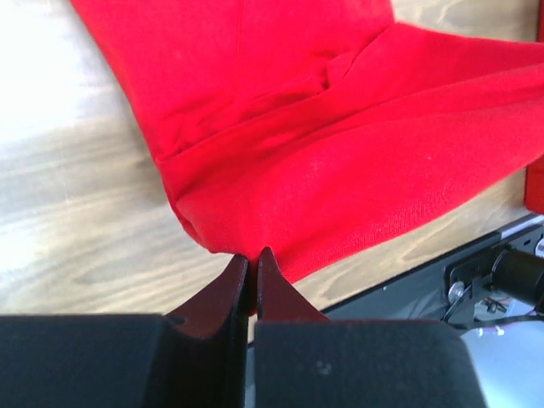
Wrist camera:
The image puts the spot at pixel x=54, y=184 at a depth of 8.8 inches.
The Euclidean distance from the spot at pixel x=155, y=180 to the spot at pixel x=55, y=232 measures 2.9 inches.
The spot at pixel x=50, y=196 sits 8.8 inches from the camera.
